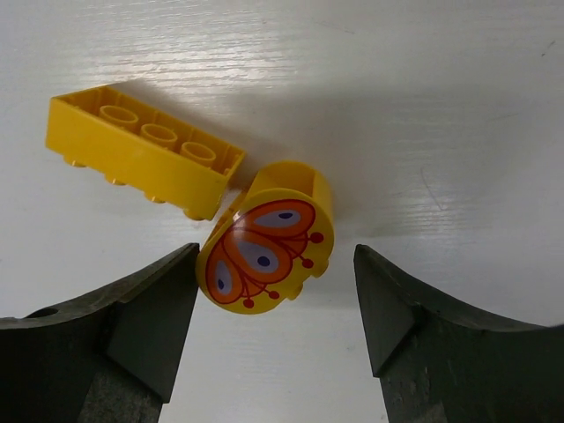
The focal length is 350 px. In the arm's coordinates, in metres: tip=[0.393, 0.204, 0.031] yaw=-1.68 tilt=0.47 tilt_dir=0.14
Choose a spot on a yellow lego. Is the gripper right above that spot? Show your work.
Yellow lego: pixel (104, 131)
Spot straight below the gripper: (276, 253)
Offset right in the picture ≈ -0.053 m
Offset up in the picture ≈ 0.055 m
Picture right, in the arm's axes = (cos(yaw), sin(yaw)) = (cos(-1.68), sin(-1.68)) = (-0.109, -0.994)
Picture up, in the arm's axes = (-sin(yaw), cos(yaw)) = (0.994, -0.109)
Move = offset right · picture right + offset up · picture up = -0.053 · (-0.109, -0.994) + 0.055 · (0.994, -0.109) = (0.060, 0.047) m
New position = tip + move = (0.393, 0.204) + (0.060, 0.047) = (0.453, 0.251) m
Length of the move = √(0.060² + 0.047²) = 0.076 m
Lined up (within 0.02 m)? 0.076 ≥ 0.02, so no
